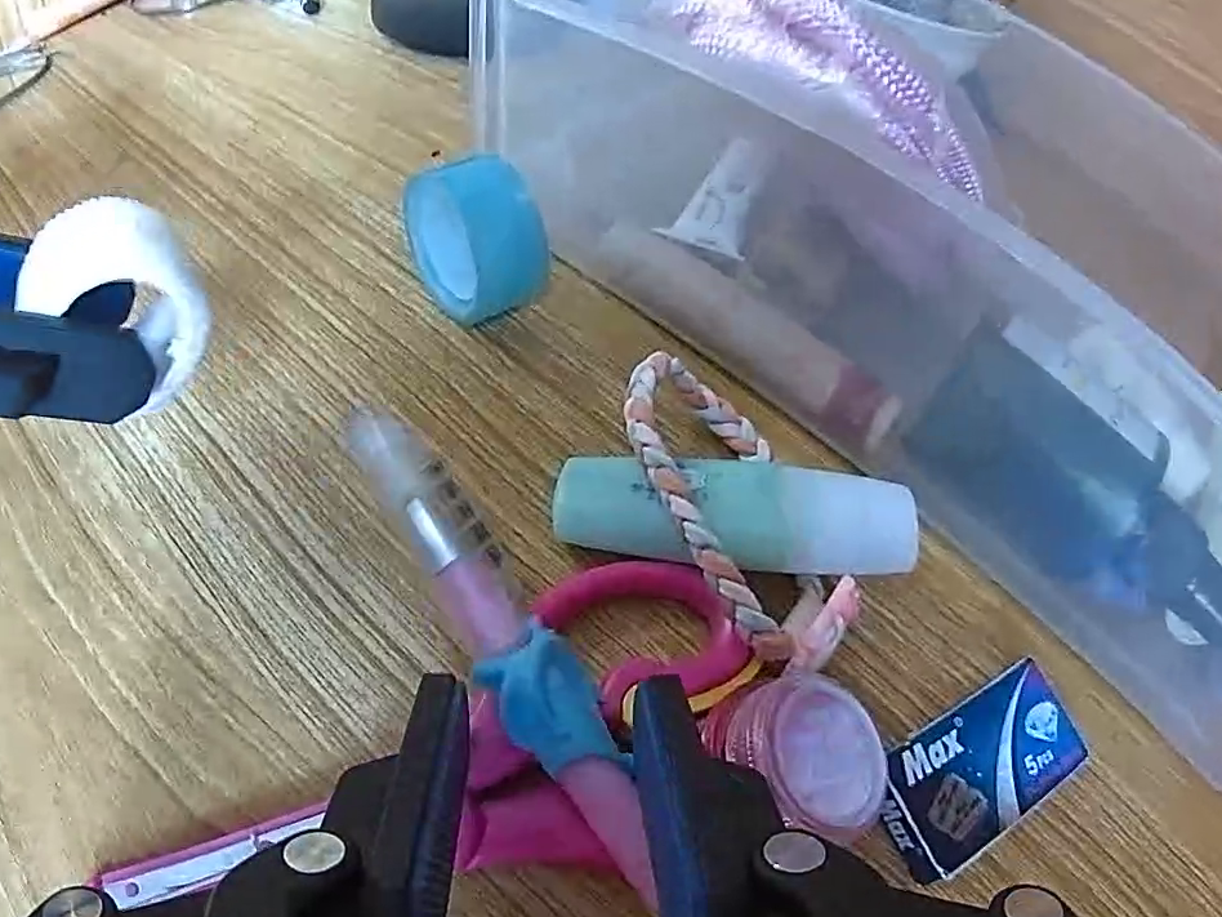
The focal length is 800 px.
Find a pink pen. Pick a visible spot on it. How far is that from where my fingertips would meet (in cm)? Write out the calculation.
Where the fingertips would meet: pixel (546, 728), depth ~ 12.9 cm
Pink pen: pixel (437, 521), depth ~ 14.1 cm
Forward = object depth - fingertip depth = 14.1 - 12.9 = 1.2 cm
Right of the fingertips ~ -1.9 cm
Down from the fingertips ~ -3.4 cm
Distance = sqrt(forward**2 + right**2 + down**2) = sqrt(1.2**2 + (-1.9)**2 + (-3.4)**2) = 4.1 cm
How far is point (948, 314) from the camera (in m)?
0.129
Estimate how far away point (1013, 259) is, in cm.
11.0
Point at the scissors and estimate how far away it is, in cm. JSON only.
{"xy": [516, 813], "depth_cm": 12.1}
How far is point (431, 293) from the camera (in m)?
0.192
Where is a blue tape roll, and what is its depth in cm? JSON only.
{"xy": [473, 225], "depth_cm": 16.6}
